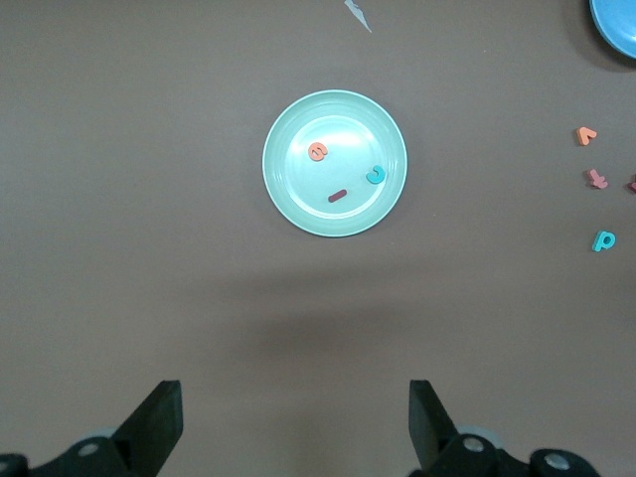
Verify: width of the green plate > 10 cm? Yes
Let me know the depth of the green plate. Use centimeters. 54.0 cm
